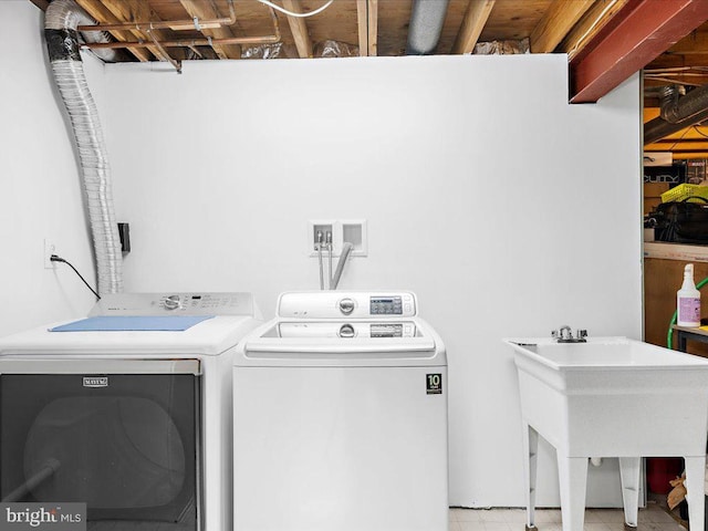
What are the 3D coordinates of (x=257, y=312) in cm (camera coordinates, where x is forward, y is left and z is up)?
(237, 45, -22)

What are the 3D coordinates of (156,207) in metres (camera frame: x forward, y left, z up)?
(2.65, 1.02, 0.30)

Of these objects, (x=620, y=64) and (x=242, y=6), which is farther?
(x=242, y=6)

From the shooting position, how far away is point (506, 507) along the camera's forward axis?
2566mm

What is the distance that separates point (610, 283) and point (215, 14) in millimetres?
2346

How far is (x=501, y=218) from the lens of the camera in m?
2.59

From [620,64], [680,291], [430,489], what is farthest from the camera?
[680,291]

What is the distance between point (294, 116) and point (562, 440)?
193 centimetres

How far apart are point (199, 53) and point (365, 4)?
105 centimetres

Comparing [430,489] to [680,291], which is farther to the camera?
[680,291]

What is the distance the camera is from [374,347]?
1.73 meters

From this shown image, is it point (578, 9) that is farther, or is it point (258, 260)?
point (258, 260)

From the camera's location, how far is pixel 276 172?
8.65 ft

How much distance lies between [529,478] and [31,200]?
2.50 metres

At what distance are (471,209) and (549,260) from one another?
1.52 ft

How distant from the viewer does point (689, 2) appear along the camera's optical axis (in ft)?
5.27

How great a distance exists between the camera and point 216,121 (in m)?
2.64

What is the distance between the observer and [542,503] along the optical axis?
8.38 feet

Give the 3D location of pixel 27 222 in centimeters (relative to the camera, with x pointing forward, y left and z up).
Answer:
(208, 133, 17)

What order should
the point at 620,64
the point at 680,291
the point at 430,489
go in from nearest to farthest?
1. the point at 430,489
2. the point at 620,64
3. the point at 680,291

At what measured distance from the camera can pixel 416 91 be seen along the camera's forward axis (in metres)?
2.60

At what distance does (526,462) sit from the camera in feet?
7.88

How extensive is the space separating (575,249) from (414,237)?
81 centimetres
